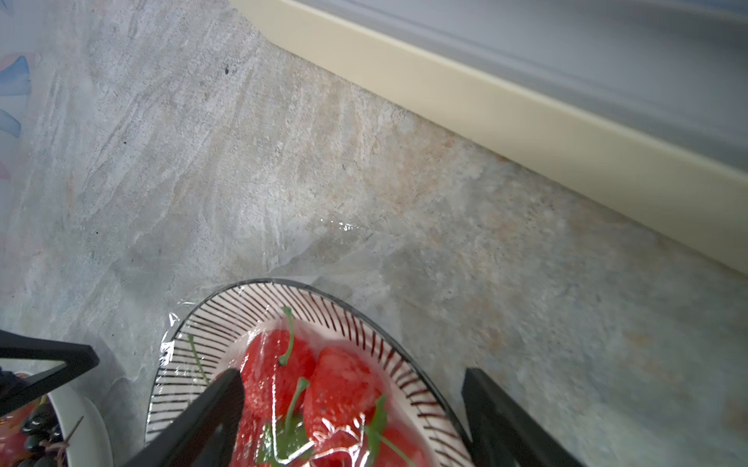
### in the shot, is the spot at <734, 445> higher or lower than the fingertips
Lower

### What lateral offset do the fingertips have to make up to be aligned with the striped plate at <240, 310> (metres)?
Left by 0.070 meters

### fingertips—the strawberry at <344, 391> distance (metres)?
About 0.028 meters

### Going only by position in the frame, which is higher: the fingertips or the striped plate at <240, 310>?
The striped plate at <240, 310>

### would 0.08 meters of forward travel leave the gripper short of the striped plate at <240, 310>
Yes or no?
No

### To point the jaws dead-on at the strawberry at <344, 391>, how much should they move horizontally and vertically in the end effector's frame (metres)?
Left by 0.007 meters, down by 0.024 meters

